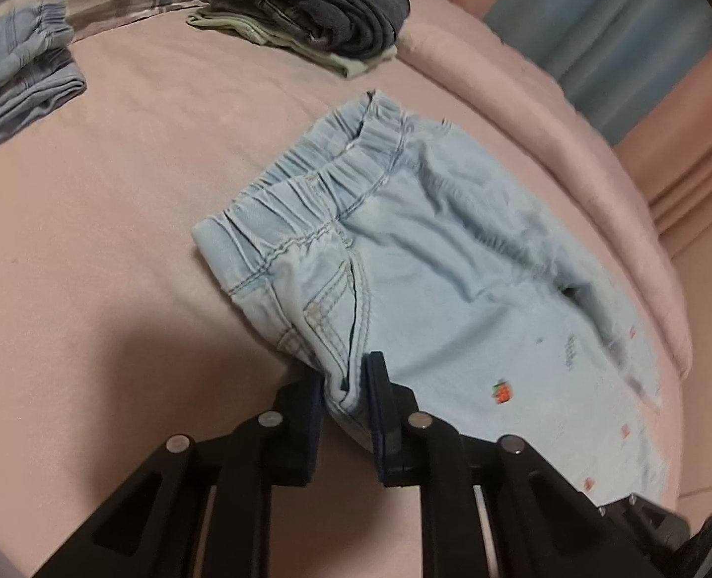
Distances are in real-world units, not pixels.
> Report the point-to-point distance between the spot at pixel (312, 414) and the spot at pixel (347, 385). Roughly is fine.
1 inch.
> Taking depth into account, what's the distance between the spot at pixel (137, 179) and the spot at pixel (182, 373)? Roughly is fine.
4 inches.
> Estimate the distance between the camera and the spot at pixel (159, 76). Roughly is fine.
6 inches.
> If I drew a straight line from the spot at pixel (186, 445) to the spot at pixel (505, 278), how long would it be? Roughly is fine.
7 inches.
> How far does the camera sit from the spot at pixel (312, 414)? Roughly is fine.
3 inches.
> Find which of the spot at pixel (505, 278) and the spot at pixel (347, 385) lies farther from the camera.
The spot at pixel (505, 278).
